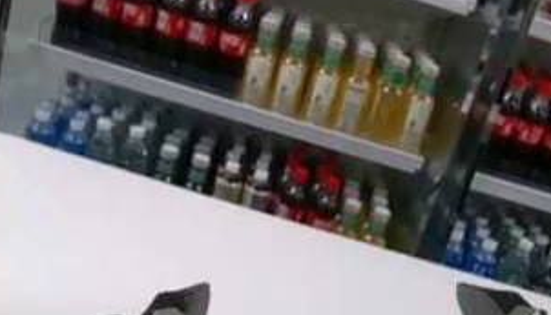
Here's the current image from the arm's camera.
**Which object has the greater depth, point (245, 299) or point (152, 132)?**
point (152, 132)

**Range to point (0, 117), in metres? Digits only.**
1.45

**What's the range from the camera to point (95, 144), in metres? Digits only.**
1.36

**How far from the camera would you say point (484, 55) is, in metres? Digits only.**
1.18

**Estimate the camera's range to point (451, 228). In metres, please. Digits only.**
1.30

